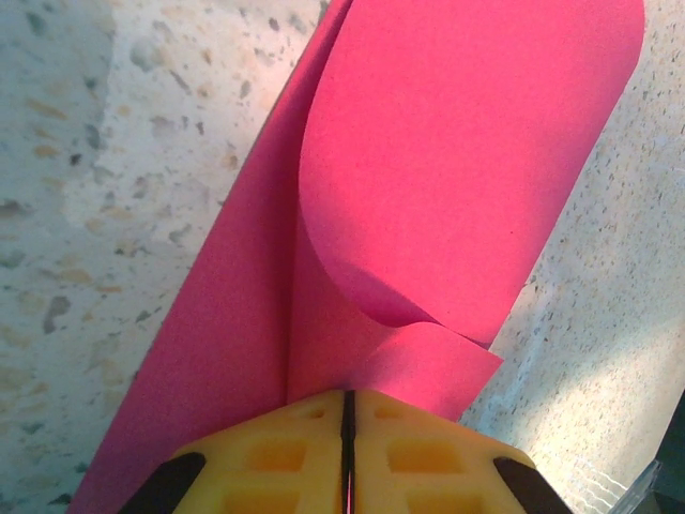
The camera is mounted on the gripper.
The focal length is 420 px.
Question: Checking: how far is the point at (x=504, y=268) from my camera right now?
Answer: Depth: 121 millimetres.

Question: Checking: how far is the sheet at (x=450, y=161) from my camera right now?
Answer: Depth: 92 millimetres.

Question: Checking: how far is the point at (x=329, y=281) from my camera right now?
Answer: Depth: 80 millimetres.

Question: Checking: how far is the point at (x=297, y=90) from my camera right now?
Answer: Depth: 64 millimetres.

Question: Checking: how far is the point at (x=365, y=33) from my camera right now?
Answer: Depth: 69 millimetres.

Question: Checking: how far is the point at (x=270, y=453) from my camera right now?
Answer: Depth: 69 millimetres.

